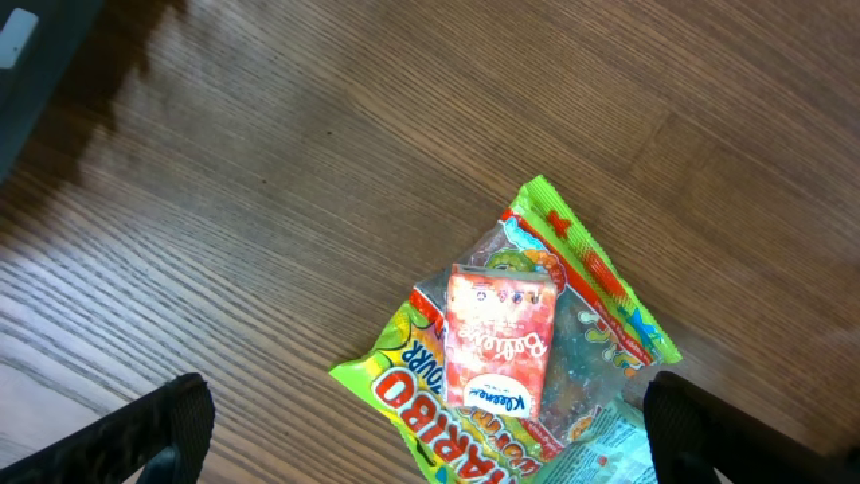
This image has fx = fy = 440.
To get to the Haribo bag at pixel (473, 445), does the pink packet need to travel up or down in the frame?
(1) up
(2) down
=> (2)
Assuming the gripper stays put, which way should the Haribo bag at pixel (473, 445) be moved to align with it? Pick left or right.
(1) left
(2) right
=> (1)
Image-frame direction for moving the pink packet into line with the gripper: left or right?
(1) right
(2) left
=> (2)
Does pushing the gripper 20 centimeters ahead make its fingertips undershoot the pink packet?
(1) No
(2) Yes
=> (1)
